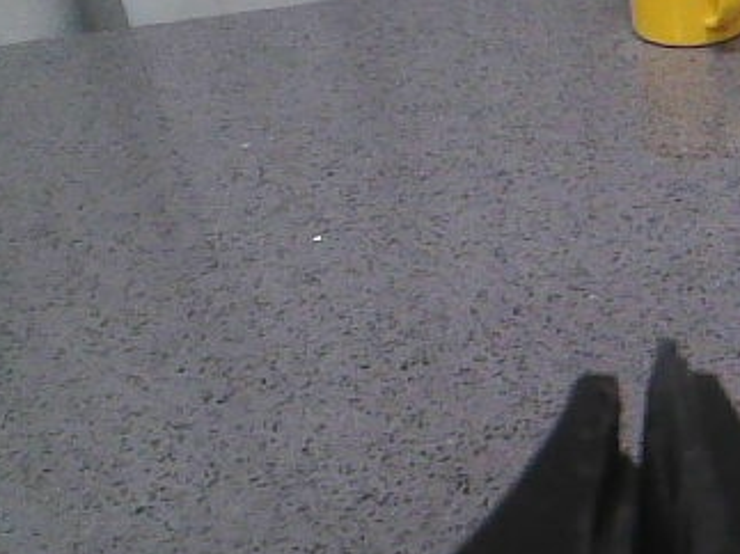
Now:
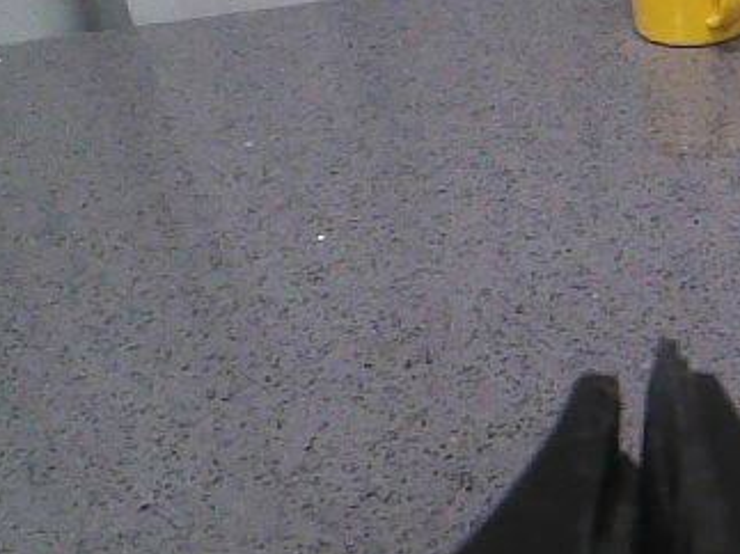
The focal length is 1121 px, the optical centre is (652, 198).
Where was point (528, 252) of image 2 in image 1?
[525, 254]
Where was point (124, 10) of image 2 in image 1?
[121, 11]
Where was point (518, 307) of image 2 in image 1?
[516, 309]
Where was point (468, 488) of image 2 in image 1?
[465, 490]
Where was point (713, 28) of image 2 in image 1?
[711, 29]
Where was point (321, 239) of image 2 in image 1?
[318, 240]
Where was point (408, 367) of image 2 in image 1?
[405, 369]
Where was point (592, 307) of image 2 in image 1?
[589, 309]
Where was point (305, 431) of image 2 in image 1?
[301, 433]
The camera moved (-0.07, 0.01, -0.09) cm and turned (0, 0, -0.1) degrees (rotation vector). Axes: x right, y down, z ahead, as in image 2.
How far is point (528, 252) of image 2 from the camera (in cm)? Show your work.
Same point in image 1: (525, 254)
Lens distortion: small
Without the rotation = (525, 254) rotated by (0, 0, 0.1) degrees = (525, 254)
Disparity in x = 525 − 528 = -3 px, too small to triangulate
Depth by eye ≈ 44.0 cm
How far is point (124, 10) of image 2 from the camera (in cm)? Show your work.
Same point in image 1: (121, 11)
Lens distortion: small
Without the rotation = (121, 11) rotated by (0, 0, 0.1) degrees = (121, 10)
Disparity in x = 121 − 124 = -3 px, too small to triangulate
Depth by eye ≈ 70.8 cm
